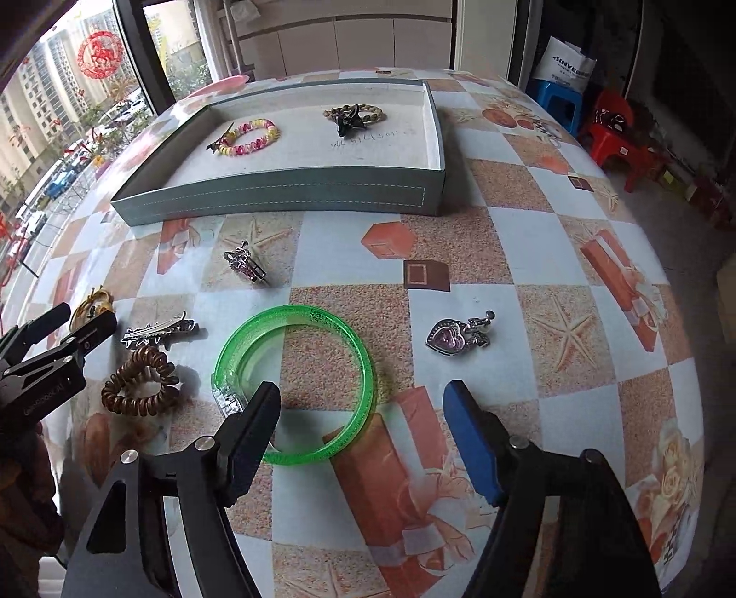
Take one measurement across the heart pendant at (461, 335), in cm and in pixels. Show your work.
Real size ≈ 1.6 cm
Edges: (458, 319), (465, 351)
Apparent size = sqrt((465 - 458)^2 + (351 - 319)^2) = 33 px
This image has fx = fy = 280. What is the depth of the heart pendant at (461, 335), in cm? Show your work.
Depth = focal length * real size / apparent size = 280 * 1.6 / 33 = 13.6 cm
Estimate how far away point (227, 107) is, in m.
0.272
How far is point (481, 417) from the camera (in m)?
0.087
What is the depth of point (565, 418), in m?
0.108
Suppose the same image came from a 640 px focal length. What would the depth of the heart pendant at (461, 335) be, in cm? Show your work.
Depth = focal length * real size / apparent size = 640 * 1.6 / 33 = 31.0 cm
